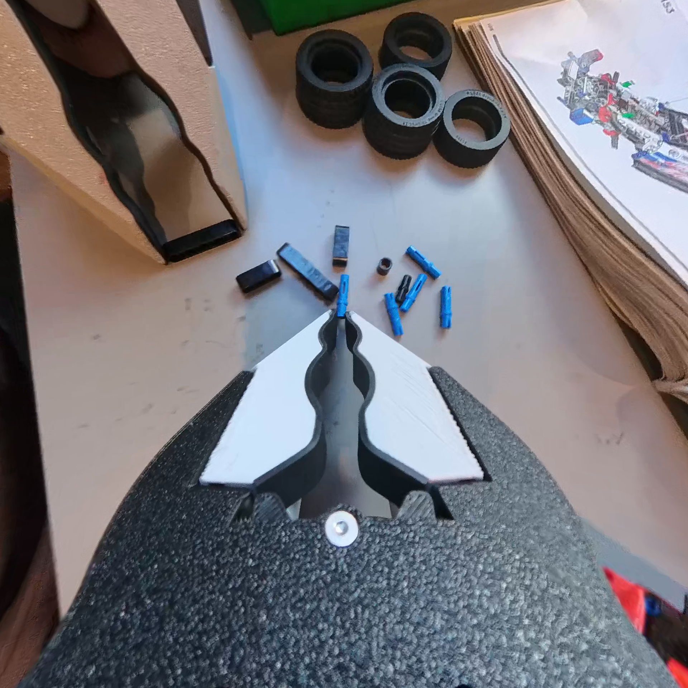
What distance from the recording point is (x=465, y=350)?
16.0 centimetres

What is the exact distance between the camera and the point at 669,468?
157 mm

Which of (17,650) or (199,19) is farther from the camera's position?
(17,650)

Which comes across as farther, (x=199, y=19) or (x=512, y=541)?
(x=199, y=19)

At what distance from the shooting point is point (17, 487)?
183 mm

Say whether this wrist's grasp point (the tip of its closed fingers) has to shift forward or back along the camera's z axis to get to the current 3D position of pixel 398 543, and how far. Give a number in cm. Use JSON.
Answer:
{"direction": "back", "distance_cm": 10.3}

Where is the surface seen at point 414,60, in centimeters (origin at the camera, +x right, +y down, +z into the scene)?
(4.2, -16.9, 17.2)

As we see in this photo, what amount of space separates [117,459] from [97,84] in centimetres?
21.2

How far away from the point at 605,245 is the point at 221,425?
210 millimetres

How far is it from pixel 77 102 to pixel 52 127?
93 mm

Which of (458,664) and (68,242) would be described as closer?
(458,664)

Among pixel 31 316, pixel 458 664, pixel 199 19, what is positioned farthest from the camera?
pixel 31 316

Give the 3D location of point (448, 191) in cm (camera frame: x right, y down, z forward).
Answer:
(6.4, -9.3, 17.6)

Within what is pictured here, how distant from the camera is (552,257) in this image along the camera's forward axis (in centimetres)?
17.4

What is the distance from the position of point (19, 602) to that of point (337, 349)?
25.9 cm

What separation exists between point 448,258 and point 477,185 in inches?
2.11

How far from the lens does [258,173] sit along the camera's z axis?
0.168 m

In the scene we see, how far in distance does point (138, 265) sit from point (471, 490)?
0.587ft

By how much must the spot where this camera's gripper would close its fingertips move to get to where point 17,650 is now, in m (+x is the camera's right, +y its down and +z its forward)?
(-0.204, 0.206, 0.028)

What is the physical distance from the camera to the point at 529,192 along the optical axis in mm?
181

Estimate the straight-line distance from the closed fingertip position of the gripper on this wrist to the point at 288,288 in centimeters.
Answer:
3.4

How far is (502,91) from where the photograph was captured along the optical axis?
0.591ft

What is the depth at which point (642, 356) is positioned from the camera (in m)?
0.167

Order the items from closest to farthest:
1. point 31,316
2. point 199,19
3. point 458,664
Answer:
1. point 458,664
2. point 199,19
3. point 31,316

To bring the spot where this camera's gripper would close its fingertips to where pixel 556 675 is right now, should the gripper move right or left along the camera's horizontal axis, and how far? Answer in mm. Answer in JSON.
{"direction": "right", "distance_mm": 28}

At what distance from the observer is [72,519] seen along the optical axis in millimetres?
130

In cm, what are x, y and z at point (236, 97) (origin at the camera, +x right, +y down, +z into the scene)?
(-6.5, -14.9, 17.5)
